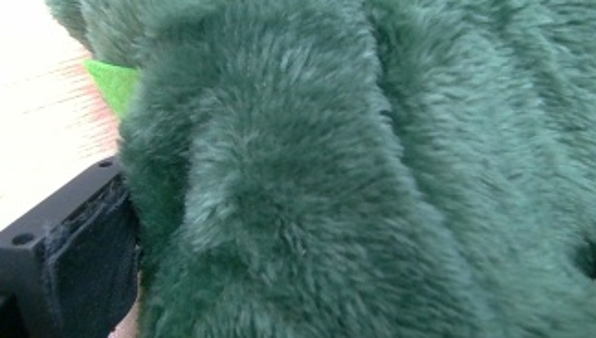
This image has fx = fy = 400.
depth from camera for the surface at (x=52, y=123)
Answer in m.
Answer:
0.108 meters
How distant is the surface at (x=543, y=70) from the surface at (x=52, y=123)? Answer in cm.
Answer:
11.4 centimeters
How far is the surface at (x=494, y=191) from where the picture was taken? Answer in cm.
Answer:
5.3 centimeters
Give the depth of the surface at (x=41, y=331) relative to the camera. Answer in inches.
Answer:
2.4 inches
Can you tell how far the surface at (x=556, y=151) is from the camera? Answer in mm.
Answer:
57 millimeters
